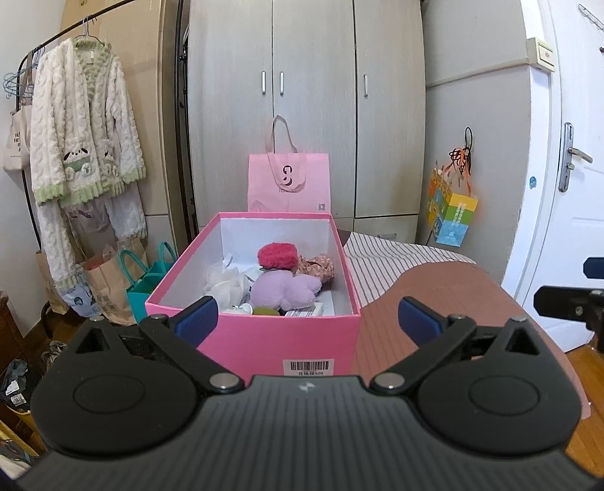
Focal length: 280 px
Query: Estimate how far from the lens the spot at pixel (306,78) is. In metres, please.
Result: 1.023 m.
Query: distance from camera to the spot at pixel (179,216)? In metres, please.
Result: Looks like 1.322 m.
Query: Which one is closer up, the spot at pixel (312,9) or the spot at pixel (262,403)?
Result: The spot at pixel (262,403) is the nearer one.
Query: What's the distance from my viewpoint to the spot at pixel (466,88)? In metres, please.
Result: The spot at pixel (466,88) sits about 0.841 m away.
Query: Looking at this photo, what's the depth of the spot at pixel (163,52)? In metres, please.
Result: About 0.987 m.
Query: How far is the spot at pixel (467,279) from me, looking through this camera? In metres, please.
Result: Around 0.487 m.
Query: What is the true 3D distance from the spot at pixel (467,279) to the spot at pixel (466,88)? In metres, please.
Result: About 0.790 m apart.
